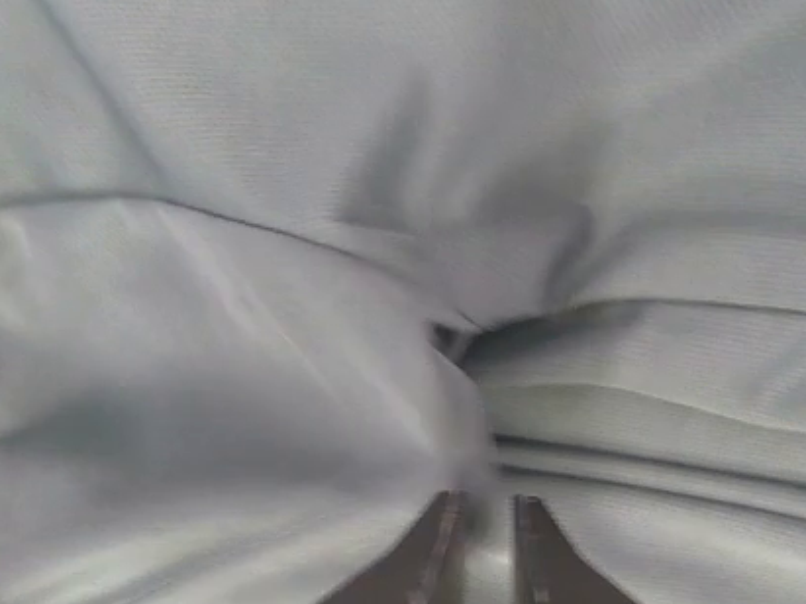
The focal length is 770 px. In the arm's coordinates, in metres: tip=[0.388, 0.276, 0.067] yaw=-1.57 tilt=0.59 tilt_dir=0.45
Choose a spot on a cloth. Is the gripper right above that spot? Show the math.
Cloth: at (759, 220)
Going straight down, the gripper lands at: (542, 424)
Gap right in the picture ≈ 0.046 m
Gap up in the picture ≈ 0.052 m
Picture right, in the arm's axes = (cos(yaw), sin(yaw)) = (cos(-1.57), sin(-1.57)) = (0.001, -1.000)
Picture up, in the arm's axes = (-sin(yaw), cos(yaw)) = (1.000, 0.001)
Move = gap right * picture right + gap up * picture up = 0.046 * (0.001, -1.000) + 0.052 * (1.000, 0.001) = (0.052, -0.046) m
Goal = tip + move = (0.388, 0.276) + (0.052, -0.046) = (0.440, 0.230) m
Distance to move = sqrt(0.052^2 + (-0.046)^2) = 0.069 m
Lined up (within 0.02 m)? 0.069 >= 0.02, so no
